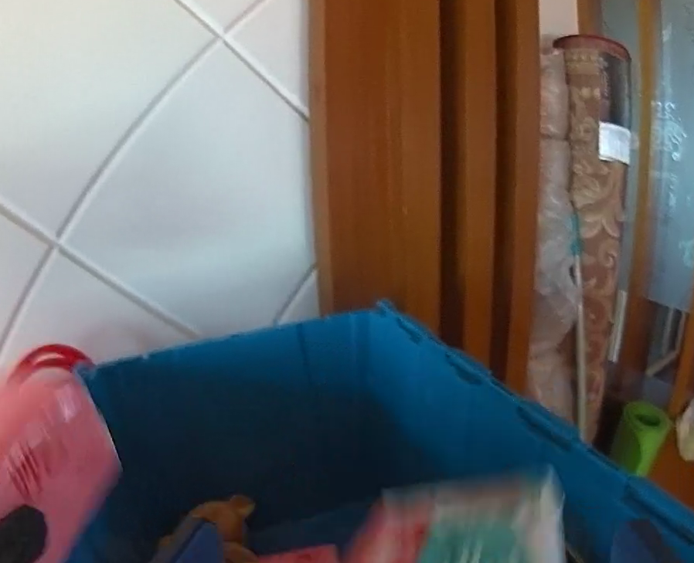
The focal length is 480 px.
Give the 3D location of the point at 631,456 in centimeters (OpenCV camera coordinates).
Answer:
(83.4, 49.1, 115.6)

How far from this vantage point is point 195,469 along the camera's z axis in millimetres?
577

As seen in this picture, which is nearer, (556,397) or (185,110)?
(185,110)

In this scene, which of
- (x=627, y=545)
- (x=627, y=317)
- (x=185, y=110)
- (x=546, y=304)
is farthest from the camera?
(x=627, y=317)

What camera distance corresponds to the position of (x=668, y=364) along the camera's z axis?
53.49 inches

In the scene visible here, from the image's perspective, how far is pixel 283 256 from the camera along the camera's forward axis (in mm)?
875

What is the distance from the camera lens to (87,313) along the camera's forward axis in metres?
0.703

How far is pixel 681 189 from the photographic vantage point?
1090 millimetres

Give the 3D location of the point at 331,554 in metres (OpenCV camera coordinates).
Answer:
(-0.027, 0.320, 0.502)

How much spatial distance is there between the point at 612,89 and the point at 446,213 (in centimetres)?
60.8

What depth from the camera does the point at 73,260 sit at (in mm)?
679

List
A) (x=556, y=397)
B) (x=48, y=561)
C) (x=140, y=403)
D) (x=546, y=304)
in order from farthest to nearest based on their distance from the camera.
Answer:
(x=556, y=397)
(x=546, y=304)
(x=140, y=403)
(x=48, y=561)

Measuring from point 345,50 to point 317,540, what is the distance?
0.749 metres

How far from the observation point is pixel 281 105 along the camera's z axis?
81.4 cm

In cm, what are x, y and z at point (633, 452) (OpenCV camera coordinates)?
(83.2, 47.1, 114.4)

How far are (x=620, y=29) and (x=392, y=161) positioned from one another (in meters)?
0.980

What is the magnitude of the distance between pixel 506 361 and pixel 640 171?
0.691 m

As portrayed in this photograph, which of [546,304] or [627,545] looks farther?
[546,304]

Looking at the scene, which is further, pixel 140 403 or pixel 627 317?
pixel 627 317

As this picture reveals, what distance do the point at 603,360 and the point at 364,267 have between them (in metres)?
0.771

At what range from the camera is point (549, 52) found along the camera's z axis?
3.306 feet

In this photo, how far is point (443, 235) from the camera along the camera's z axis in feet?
2.933

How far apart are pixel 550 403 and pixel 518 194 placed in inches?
22.57
